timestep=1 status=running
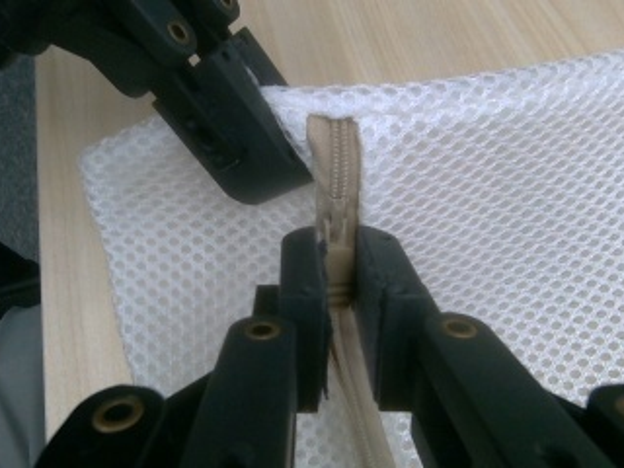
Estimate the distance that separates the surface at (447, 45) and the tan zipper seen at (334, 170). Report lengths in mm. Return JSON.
{"answer_mm": 120}
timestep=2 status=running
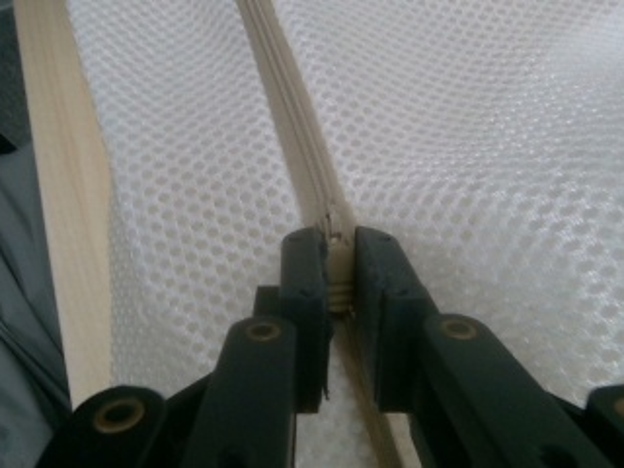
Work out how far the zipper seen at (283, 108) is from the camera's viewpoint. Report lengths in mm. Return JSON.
{"answer_mm": 124}
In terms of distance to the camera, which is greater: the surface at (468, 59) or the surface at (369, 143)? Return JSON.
{"answer": "surface at (468, 59)"}
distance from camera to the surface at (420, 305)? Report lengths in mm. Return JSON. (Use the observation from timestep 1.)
{"answer_mm": 71}
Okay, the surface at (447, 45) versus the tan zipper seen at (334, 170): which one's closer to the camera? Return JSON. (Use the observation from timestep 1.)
{"answer": "tan zipper seen at (334, 170)"}
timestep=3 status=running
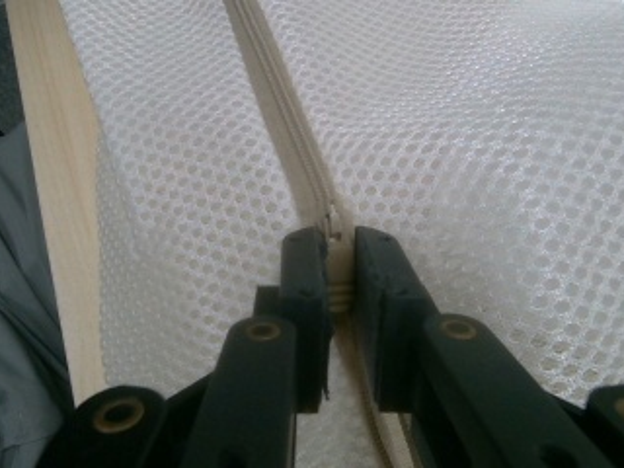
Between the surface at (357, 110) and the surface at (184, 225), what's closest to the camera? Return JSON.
{"answer": "surface at (184, 225)"}
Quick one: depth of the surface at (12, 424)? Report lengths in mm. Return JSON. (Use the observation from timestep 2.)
{"answer_mm": 190}
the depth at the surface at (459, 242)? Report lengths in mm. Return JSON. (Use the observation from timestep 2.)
{"answer_mm": 99}
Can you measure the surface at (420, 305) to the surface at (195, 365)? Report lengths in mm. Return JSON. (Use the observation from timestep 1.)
{"answer_mm": 73}
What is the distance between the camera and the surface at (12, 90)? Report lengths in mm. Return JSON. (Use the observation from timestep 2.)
{"answer_mm": 977}
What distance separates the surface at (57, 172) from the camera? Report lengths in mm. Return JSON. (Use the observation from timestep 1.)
{"answer_mm": 170}
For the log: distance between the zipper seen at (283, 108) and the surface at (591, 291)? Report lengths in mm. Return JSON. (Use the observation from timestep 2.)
{"answer_mm": 90}
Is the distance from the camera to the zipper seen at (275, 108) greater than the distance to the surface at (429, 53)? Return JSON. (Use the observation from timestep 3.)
{"answer": false}
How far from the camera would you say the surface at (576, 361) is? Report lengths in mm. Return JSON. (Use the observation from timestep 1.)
{"answer_mm": 127}
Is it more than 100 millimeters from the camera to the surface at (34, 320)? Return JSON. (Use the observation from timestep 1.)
{"answer": true}
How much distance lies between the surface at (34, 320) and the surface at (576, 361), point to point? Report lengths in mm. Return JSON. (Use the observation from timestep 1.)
{"answer_mm": 243}
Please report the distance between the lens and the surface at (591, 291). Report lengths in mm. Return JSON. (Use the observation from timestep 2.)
{"answer_mm": 91}
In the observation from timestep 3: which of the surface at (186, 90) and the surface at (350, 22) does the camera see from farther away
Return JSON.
{"answer": "surface at (350, 22)"}
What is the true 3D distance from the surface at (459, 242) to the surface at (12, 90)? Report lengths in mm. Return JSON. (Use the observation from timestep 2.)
{"answer_mm": 1203}
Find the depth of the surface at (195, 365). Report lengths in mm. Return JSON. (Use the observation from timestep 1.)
{"answer_mm": 117}
